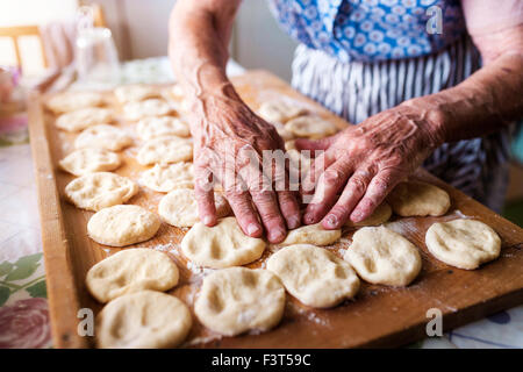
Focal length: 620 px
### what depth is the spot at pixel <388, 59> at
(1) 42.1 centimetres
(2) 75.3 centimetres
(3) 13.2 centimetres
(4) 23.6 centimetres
(2)

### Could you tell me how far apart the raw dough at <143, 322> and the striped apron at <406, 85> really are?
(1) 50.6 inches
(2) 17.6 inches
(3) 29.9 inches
(2)

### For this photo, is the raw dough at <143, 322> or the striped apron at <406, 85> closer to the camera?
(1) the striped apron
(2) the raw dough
(2)

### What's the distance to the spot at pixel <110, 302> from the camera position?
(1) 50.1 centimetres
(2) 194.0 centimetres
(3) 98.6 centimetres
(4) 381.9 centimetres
(1)

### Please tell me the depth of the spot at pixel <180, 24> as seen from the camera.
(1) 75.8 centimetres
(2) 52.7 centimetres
(1)

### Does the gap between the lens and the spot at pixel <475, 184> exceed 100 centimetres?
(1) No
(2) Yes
(1)

